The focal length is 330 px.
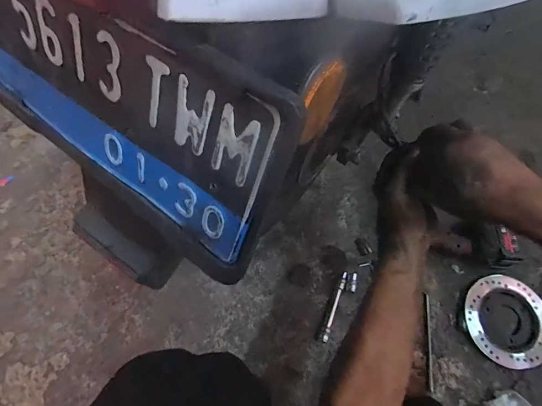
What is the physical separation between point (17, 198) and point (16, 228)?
0.257ft

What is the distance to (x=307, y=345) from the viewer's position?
61.9 cm

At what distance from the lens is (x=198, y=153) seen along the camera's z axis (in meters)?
0.193

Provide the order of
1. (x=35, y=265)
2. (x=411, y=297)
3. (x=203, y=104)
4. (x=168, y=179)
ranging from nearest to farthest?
(x=203, y=104) → (x=168, y=179) → (x=411, y=297) → (x=35, y=265)

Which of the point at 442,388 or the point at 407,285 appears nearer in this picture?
the point at 407,285

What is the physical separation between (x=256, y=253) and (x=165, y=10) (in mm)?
594

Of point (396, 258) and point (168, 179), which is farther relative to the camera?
point (396, 258)

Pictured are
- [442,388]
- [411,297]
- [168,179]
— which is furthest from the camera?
[442,388]

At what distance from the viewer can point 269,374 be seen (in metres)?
0.605

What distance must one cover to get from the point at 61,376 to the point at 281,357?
1.334 feet

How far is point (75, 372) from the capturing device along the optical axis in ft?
2.053

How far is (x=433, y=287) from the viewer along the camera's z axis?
2.194 feet

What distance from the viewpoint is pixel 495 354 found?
0.599 metres

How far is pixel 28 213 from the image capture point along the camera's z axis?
2.544ft

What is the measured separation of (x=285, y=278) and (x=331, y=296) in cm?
10.2

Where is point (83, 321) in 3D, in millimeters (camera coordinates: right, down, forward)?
(-371, 234, 665)

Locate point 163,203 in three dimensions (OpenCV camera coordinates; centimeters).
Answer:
(-7.5, 0.0, 23.1)

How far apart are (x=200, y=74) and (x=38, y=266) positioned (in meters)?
0.744

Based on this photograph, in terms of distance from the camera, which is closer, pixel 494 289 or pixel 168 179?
pixel 168 179

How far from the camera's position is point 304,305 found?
655mm

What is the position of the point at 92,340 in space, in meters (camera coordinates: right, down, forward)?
(-0.345, 0.268, 0.651)

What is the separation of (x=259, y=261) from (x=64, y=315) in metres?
0.398

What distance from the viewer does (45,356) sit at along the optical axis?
2.086ft
